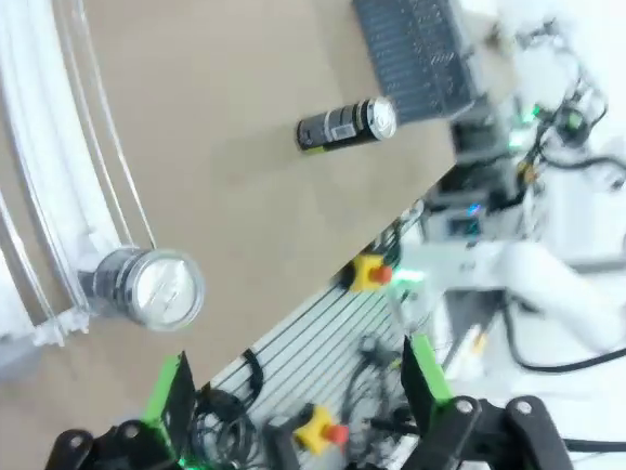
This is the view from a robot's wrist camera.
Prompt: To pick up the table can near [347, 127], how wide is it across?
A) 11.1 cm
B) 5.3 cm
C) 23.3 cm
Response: B

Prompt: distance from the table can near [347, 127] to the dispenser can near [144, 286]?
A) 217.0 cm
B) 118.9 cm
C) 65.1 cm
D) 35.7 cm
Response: D

